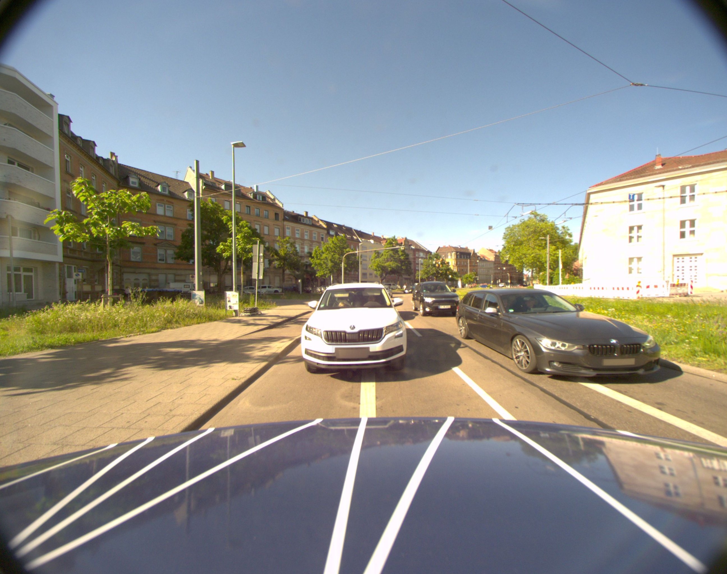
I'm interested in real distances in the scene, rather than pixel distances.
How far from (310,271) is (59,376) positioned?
56.8 meters

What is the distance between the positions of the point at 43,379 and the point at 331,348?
5122 mm

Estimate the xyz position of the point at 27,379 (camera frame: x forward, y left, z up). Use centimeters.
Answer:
(441, 583, -155)

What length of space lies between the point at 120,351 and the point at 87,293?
3210 cm

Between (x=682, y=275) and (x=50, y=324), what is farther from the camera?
(x=682, y=275)

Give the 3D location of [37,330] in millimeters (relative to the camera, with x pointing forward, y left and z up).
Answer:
(7736, 9931, -1215)

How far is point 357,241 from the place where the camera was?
76.2 meters

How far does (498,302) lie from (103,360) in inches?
342

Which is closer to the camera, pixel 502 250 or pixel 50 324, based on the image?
pixel 50 324

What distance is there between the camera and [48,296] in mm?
23418

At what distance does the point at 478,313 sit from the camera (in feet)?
20.1

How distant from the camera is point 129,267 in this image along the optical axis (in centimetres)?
3618

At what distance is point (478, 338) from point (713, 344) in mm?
4477

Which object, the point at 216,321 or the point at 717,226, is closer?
the point at 216,321

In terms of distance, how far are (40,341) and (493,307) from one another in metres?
12.0

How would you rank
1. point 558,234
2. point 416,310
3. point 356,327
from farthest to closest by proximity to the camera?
1. point 558,234
2. point 416,310
3. point 356,327

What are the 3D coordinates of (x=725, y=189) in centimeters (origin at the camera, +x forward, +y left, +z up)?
(2451, -3462, 967)

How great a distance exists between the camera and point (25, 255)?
20290 millimetres

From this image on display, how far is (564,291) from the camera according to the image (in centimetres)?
2587

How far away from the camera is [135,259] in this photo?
36.9m

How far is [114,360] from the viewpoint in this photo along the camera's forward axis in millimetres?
5519

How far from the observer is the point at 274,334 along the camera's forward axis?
9.35 meters

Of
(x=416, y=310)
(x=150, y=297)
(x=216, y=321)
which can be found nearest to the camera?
(x=216, y=321)
